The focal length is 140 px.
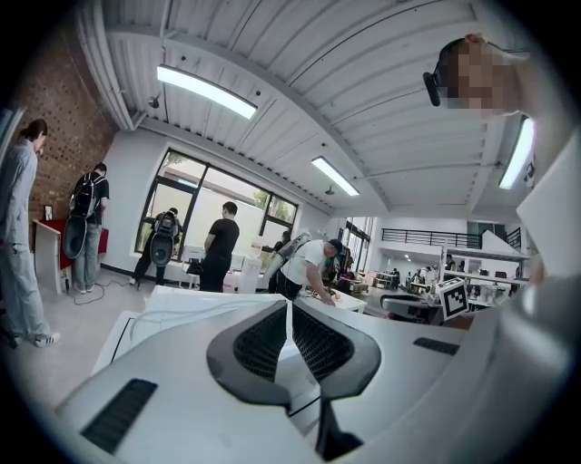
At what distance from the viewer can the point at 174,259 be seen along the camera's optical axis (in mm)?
2295

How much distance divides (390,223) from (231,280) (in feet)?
16.302

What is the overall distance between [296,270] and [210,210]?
2.350 metres

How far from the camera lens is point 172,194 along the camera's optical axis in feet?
7.310

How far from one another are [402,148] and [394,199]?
1.668 m

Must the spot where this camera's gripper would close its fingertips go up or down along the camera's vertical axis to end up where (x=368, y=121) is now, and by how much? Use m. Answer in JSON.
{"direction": "up", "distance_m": 1.414}

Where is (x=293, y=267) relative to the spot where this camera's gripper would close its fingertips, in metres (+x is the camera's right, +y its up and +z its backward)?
(0.029, -0.339, -1.449)

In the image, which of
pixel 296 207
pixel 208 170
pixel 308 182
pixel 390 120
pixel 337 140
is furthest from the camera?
pixel 296 207

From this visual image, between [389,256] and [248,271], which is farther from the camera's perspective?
[389,256]

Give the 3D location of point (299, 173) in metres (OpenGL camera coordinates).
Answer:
(0.193, 1.355, -2.915)

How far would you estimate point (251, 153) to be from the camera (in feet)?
8.270

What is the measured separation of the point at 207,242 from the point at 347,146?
230.8cm

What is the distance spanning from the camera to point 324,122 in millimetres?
1401

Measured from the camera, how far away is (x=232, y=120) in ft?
5.467

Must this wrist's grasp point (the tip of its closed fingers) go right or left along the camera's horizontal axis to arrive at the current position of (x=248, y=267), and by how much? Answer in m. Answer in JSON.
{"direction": "left", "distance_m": 0.860}

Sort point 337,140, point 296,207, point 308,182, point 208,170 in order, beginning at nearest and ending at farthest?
1. point 337,140
2. point 208,170
3. point 308,182
4. point 296,207

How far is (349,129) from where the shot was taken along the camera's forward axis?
4.777 feet

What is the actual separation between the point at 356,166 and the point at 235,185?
2570 millimetres

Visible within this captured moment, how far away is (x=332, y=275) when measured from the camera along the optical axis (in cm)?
439.5

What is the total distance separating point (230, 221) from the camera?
166.6cm

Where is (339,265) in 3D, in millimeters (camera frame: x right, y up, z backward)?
(1694, -1069, -4496)

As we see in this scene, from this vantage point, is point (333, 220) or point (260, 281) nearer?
point (260, 281)

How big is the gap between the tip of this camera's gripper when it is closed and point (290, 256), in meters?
1.536

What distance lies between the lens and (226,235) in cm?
159.3

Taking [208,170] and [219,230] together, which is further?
[208,170]

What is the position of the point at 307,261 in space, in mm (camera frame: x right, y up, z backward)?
(180, -296, -1452)

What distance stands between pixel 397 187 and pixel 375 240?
8.180ft
